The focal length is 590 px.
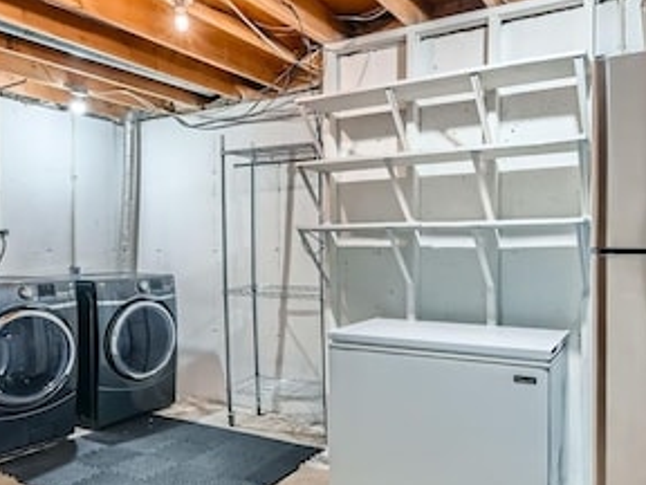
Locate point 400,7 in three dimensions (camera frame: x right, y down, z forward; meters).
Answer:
(0.37, -1.13, 2.91)

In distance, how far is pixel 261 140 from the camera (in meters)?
4.14

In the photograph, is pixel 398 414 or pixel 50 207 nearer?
pixel 398 414

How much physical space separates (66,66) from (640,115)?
3.20 meters

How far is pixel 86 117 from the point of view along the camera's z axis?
466 cm

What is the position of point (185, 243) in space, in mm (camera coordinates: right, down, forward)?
(-1070, 16, 4555)

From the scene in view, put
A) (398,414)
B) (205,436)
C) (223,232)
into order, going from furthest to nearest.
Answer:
(223,232), (205,436), (398,414)

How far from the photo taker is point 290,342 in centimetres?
403

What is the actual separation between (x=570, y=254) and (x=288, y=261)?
1925 mm

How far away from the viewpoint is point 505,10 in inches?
111

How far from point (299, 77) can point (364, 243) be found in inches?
56.1

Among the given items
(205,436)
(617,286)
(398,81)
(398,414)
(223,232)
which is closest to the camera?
(617,286)

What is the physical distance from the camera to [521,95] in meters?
2.77

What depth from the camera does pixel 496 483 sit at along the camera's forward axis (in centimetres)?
220

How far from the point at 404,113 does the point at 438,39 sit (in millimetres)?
418

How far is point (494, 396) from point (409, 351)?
0.37 m

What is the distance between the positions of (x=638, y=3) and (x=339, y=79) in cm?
149

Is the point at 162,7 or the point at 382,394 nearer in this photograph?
the point at 382,394

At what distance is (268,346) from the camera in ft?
13.5

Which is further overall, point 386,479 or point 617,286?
point 386,479

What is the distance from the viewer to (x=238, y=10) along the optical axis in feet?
10.2

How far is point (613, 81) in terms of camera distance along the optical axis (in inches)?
68.4

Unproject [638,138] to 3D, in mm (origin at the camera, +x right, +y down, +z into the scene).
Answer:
(894, -293, 1703)
